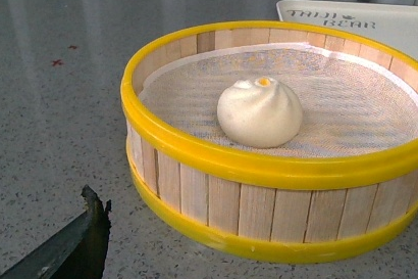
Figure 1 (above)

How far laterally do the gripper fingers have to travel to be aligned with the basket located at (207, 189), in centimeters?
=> Left by 2.4 cm
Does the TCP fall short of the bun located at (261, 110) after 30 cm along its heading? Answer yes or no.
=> No
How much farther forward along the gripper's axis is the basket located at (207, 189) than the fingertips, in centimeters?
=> 8.9 cm
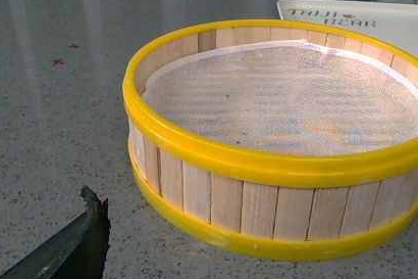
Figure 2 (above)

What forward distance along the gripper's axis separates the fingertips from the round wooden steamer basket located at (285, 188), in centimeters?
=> 8.0 cm
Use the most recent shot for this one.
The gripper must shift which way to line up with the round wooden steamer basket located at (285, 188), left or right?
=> Right
